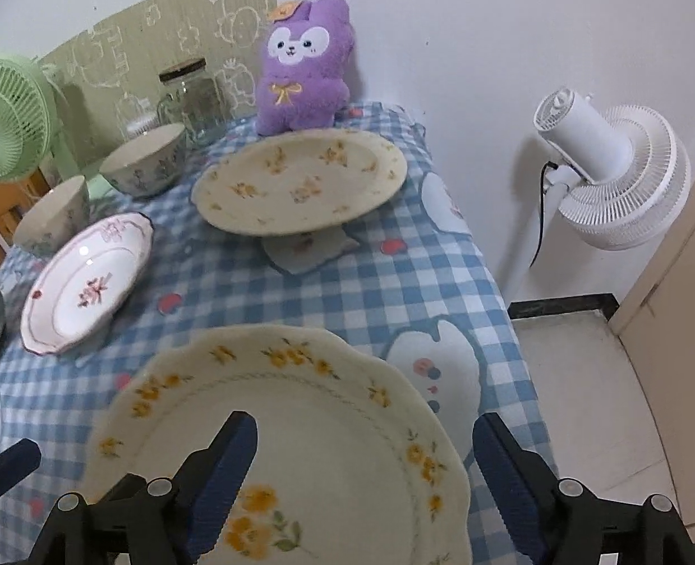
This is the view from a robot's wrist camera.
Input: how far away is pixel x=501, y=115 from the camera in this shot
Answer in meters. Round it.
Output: Looks like 0.56 m.
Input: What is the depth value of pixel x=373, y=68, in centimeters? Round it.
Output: It's roughly 50 cm from the lens.
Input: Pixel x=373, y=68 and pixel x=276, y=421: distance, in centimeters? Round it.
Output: It comes to 55 cm.
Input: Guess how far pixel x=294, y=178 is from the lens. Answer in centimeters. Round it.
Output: It's 37 cm away.
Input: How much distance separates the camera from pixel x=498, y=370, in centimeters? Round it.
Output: Looks like 20 cm.
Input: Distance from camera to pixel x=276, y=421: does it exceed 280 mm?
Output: no
